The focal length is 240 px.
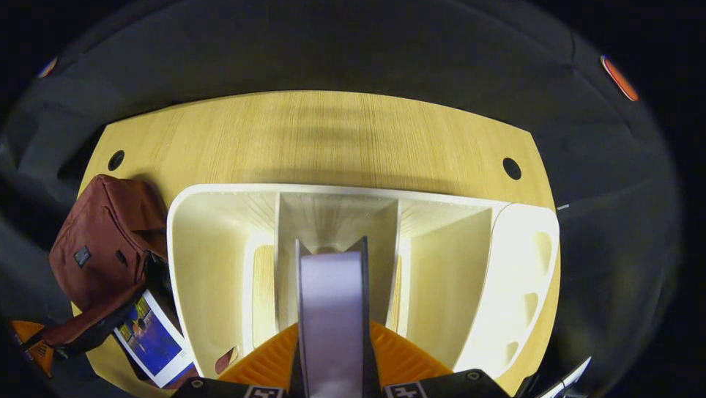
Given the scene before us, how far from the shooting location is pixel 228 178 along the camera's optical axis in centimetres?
33.7

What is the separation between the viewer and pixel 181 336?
0.602ft

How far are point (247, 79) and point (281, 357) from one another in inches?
16.96

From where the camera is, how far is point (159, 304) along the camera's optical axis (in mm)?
197

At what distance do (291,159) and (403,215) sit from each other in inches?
9.15

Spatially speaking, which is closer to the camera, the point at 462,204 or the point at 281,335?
the point at 281,335

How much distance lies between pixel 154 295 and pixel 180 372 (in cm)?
13.2

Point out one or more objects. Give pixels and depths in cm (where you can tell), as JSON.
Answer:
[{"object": "bookshelf", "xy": [207, 269], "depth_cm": 18.6}, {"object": "bag", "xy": [105, 242]}]

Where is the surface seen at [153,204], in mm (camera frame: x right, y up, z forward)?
(-304, 5, 265)

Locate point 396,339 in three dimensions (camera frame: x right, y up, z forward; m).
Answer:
(0.027, -0.086, 0.106)

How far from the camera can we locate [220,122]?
36.7cm

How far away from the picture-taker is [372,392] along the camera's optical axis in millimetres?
61

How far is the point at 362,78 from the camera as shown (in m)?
0.350

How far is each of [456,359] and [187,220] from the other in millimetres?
276

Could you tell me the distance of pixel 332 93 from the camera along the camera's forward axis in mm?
410

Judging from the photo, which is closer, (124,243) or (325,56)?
(124,243)

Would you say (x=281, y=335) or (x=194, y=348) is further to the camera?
(x=194, y=348)

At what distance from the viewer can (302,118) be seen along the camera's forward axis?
38.8 centimetres
